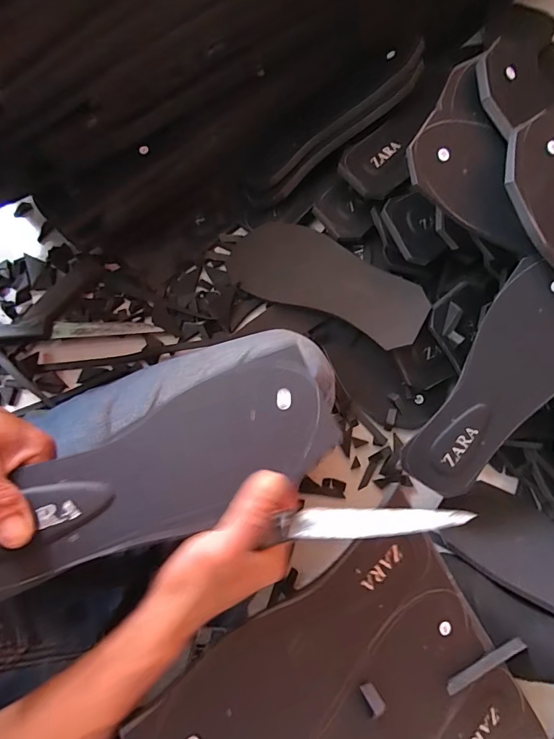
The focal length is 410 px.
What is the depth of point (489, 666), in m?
0.367
